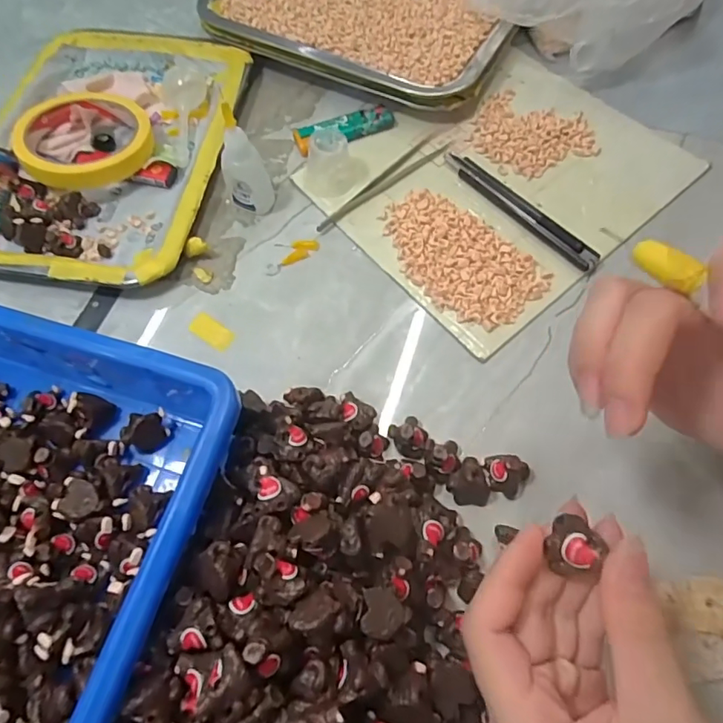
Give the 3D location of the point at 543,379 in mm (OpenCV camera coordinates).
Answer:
(112, 10, 322)

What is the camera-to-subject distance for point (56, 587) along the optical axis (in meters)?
0.240

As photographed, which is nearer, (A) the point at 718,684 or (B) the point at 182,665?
(B) the point at 182,665

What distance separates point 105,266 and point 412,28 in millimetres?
314

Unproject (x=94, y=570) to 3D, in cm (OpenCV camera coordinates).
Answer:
(-13.5, 10.5, 26.6)

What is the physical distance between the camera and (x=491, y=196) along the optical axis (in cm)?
36.8

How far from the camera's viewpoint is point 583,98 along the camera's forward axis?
412 mm

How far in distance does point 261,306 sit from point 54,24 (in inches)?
15.45

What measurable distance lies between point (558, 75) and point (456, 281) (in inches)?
9.18

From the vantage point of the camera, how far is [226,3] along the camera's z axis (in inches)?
16.29

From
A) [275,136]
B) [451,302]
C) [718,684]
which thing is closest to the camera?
[718,684]

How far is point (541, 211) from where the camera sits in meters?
0.365

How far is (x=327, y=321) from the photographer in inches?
13.26

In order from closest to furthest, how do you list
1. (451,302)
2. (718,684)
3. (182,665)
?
(182,665), (718,684), (451,302)

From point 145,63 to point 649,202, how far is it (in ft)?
1.413

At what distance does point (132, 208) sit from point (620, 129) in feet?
1.256

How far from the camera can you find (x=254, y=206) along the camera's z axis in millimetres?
362

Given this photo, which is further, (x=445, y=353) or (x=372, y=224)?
(x=372, y=224)

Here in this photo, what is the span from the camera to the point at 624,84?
0.423m

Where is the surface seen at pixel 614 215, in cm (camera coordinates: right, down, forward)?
(18.2, -10.6, 36.9)

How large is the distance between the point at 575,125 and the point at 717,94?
0.422 ft

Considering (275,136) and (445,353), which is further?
(275,136)

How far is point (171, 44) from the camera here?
419 mm
